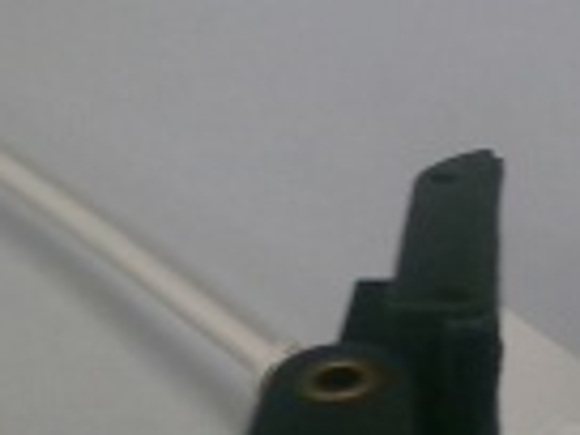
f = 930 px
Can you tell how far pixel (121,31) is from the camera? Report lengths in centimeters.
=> around 28.6 centimeters
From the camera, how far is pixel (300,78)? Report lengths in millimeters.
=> around 264 millimeters
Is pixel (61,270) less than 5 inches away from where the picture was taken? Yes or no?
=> no
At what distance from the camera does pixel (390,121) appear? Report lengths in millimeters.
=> around 250 millimeters
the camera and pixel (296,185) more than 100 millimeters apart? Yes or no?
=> yes
